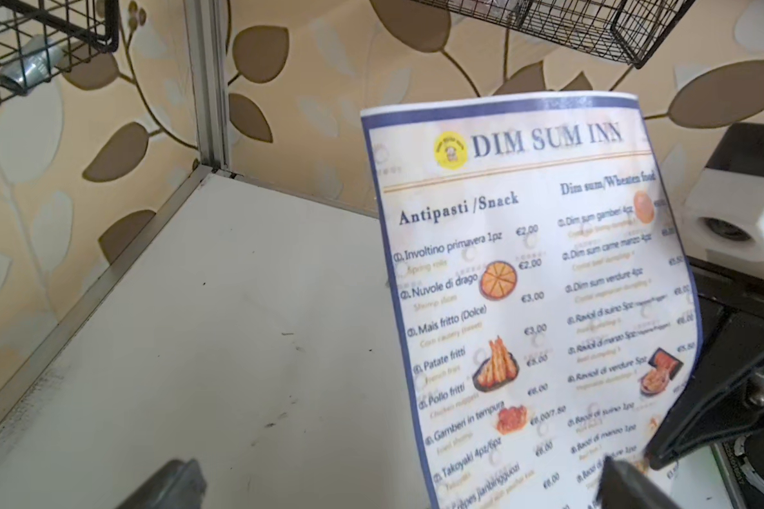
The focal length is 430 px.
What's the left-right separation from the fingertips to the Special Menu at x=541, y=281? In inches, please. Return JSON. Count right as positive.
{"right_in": 2.3}
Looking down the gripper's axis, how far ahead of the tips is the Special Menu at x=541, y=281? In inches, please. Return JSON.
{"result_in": 3.4}
